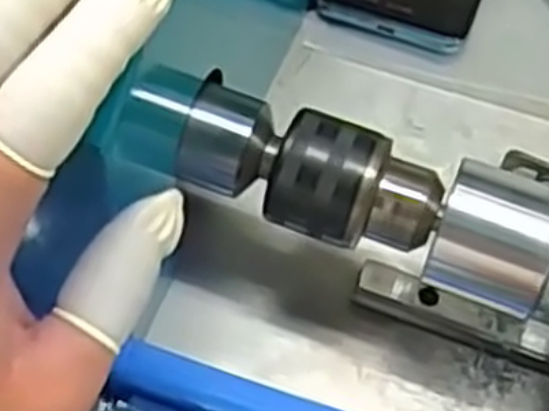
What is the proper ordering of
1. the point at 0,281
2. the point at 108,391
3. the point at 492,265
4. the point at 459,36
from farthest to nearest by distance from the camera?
1. the point at 459,36
2. the point at 108,391
3. the point at 492,265
4. the point at 0,281

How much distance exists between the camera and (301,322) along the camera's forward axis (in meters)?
0.403

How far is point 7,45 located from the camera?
0.813 feet

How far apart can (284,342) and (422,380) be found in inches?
2.12

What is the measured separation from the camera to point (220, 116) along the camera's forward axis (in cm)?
34.5

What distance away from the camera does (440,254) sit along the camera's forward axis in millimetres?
327

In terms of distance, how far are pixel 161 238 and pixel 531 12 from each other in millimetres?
263

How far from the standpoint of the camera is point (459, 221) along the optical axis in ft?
1.067

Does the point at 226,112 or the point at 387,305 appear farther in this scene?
the point at 387,305

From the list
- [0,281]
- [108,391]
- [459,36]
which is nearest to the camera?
[0,281]

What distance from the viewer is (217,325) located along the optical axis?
0.397 meters

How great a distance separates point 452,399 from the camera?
15.26 inches

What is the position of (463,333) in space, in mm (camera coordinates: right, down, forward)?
(72, 49, 392)

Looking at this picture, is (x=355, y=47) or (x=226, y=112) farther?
(x=355, y=47)

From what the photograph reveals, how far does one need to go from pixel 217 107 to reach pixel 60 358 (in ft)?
0.362

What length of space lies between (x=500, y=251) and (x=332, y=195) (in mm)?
56

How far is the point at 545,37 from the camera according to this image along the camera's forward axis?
472 mm

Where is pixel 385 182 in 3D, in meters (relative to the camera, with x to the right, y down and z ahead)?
(0.036, -0.008, 0.338)

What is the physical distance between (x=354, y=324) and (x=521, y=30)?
0.168m

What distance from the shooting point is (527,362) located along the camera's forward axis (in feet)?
1.279

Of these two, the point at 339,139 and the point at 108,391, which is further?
the point at 108,391

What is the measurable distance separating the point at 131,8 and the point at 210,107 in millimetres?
100

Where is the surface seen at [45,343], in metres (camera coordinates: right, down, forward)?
(-0.058, 0.035, 0.274)
